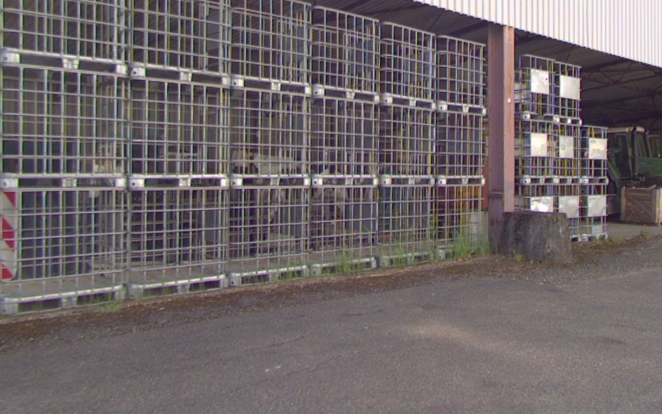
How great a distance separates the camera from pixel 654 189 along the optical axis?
1677cm

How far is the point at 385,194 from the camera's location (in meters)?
11.2

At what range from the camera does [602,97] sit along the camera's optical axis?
96.3ft

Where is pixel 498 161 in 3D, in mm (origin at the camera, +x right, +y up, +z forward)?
(2998, 783, 11192)

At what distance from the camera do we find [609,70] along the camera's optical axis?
23424 mm

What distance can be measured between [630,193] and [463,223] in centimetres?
835

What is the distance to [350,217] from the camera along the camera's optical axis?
866 centimetres

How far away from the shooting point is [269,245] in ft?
25.8

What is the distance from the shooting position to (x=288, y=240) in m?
8.46

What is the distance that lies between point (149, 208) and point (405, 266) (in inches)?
144

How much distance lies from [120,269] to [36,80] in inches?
86.6

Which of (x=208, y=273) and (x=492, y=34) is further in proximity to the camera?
(x=492, y=34)

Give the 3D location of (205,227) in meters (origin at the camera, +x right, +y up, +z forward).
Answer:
(-1.54, -0.23, 7.94)

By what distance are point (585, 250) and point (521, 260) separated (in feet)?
6.41

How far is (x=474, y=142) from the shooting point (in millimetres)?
10518

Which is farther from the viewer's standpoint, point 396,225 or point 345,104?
point 396,225

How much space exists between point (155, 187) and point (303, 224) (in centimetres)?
194

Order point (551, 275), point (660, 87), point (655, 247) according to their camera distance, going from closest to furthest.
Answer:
1. point (551, 275)
2. point (655, 247)
3. point (660, 87)

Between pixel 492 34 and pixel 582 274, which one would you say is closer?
pixel 582 274

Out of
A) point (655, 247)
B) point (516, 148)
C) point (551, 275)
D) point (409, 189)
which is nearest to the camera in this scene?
point (551, 275)

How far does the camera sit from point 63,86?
622 centimetres

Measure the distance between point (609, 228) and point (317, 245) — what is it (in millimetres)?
9013

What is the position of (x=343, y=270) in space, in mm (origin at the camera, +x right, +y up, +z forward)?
(178, -815, 8551)
